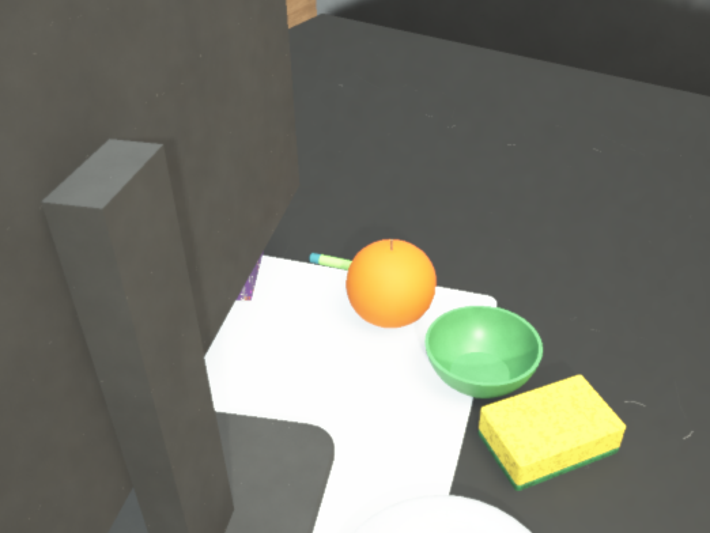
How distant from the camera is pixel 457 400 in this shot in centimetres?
57.6

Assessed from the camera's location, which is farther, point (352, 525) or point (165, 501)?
point (352, 525)

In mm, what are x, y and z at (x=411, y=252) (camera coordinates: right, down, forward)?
(49, -12, 619)

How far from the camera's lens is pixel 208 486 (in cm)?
43.8

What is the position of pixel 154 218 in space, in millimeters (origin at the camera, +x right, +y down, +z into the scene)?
(-88, -21, 331)

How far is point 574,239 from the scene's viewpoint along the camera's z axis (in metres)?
0.76

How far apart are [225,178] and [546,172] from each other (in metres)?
0.52

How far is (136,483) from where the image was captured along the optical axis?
395 mm

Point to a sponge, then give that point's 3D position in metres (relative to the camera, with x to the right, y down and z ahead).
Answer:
(550, 431), at (0.141, 0.120, 0.510)

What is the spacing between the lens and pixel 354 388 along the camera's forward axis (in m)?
0.59

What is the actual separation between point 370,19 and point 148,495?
3.604 ft

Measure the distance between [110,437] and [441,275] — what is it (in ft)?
1.33

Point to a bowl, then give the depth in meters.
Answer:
(483, 350), 0.615 meters

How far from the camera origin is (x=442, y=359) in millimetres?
599

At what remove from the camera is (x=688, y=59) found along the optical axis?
105.4 cm

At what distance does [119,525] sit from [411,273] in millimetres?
284

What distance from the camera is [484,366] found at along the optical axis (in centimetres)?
60.1

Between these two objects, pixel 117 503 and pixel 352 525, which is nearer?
pixel 117 503
